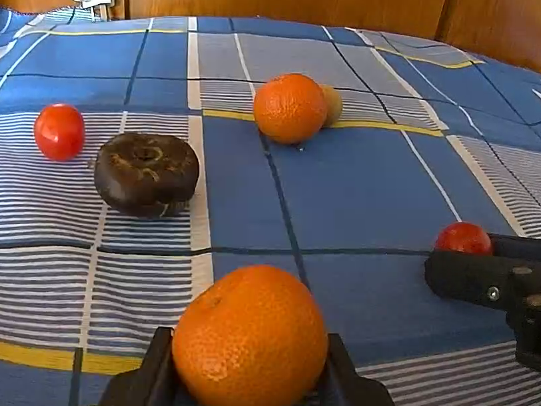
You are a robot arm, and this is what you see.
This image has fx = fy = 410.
Prompt: On which side should I place a label so it stays clear of the dark fruit @ (146,175), right or left?
Response: right

Prompt: To find the dark fruit @ (146,175) in a copy of this photo flipped top-to-bottom, should you look on the left or right?
Response: left

